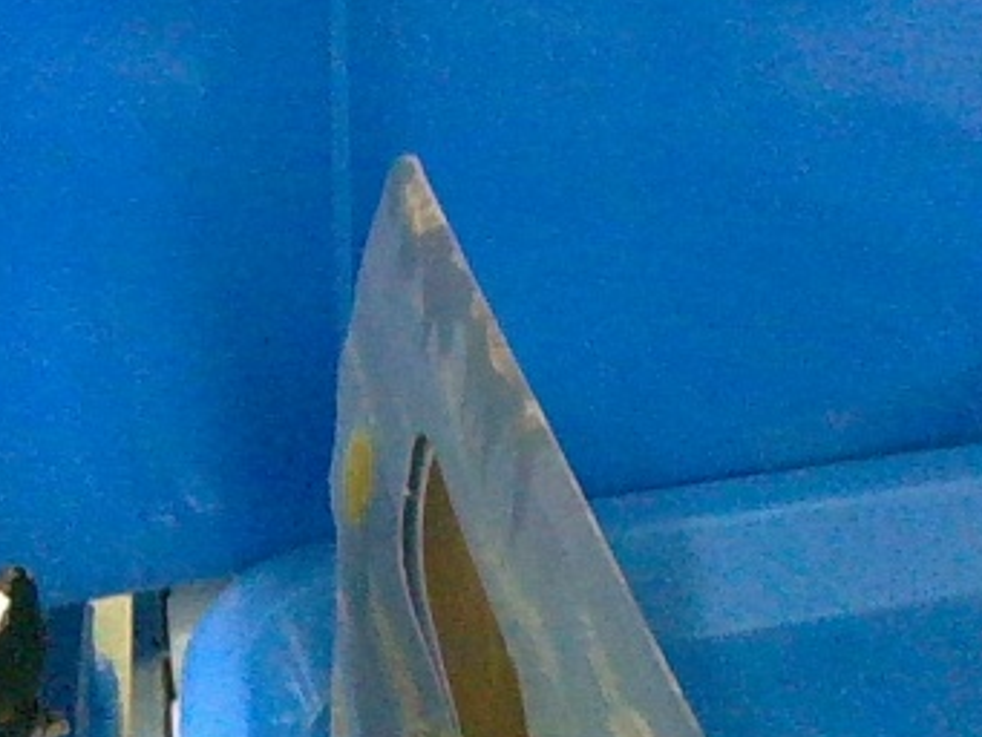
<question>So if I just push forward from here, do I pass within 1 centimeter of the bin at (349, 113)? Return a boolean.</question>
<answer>false</answer>
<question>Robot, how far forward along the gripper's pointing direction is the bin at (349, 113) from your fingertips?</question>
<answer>13.2 centimeters</answer>
